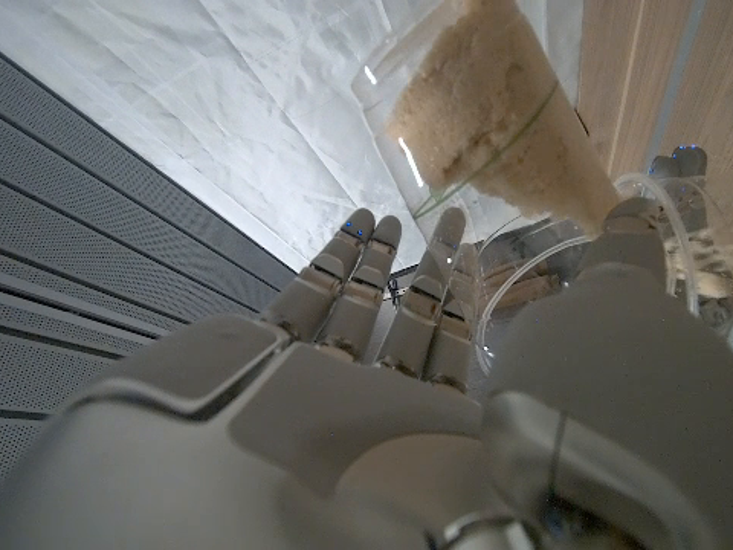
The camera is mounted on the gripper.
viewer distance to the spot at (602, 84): 55.4 centimeters
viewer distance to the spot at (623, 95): 49.3 centimeters
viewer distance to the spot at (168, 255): 158.7 centimeters
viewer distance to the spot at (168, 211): 162.5 centimeters
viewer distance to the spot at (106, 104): 65.1 centimeters
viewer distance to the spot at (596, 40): 53.4 centimeters
